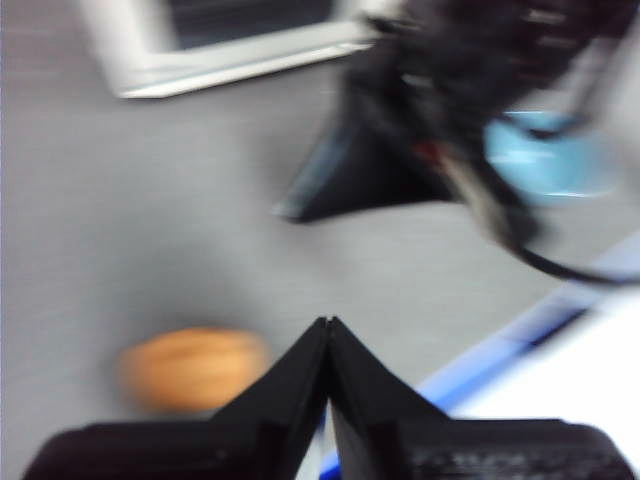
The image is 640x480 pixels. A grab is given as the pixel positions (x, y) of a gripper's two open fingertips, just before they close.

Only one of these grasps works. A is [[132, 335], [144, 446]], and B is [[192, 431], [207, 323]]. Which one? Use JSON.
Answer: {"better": "B", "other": "slips"}

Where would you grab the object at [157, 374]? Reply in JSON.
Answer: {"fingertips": [[194, 330], [196, 426]]}

